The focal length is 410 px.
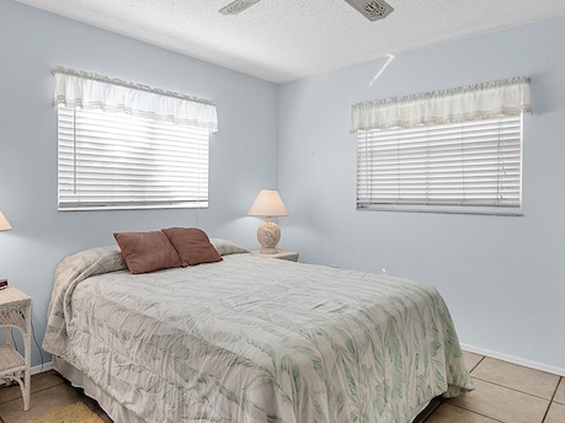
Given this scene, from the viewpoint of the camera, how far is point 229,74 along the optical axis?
4143 mm

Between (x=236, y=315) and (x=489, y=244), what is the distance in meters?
2.39

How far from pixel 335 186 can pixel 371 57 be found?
1.30 meters

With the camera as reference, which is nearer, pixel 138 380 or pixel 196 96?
pixel 138 380

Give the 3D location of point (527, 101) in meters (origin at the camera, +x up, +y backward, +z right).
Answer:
(0.82, -3.09, 1.79)

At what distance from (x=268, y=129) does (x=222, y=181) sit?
3.09 feet

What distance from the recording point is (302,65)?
406 cm

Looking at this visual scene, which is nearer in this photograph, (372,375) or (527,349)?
(372,375)

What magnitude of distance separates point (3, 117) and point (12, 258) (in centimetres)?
95

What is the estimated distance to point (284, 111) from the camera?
15.3 feet

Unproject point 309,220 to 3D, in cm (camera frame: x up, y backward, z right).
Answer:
(-10, -446, 29)

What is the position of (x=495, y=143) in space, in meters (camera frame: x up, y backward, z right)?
(0.55, -3.34, 1.69)

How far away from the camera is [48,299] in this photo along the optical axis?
2.82 metres

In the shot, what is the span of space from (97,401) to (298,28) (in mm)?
2911

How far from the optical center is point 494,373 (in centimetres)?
309

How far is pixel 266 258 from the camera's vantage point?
341cm

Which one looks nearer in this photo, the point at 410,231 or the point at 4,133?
the point at 4,133

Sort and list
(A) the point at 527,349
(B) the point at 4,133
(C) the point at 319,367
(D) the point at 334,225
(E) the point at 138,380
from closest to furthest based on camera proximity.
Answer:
(C) the point at 319,367 < (E) the point at 138,380 < (B) the point at 4,133 < (A) the point at 527,349 < (D) the point at 334,225

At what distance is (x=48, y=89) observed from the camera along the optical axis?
2.78m

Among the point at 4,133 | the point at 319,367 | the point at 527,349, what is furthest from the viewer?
the point at 527,349

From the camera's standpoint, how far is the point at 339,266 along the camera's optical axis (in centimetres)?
420

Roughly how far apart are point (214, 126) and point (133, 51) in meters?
1.00

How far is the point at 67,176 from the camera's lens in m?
2.93
